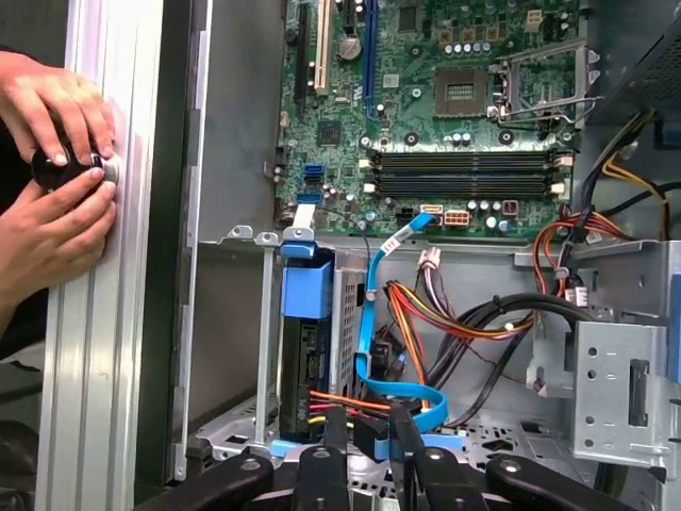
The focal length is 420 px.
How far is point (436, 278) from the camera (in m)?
0.342
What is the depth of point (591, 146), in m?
0.323
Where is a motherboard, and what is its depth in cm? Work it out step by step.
Position in the image: (441, 106)
Edges: (280, 119), (578, 119)
Size in pixels = 578 − 280 = 298 px
Real size ≈ 23.9 cm
Distance = focal length × real size / size in pixels = 420 × 23.9 / 298 = 33.7 cm
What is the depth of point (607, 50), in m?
0.279
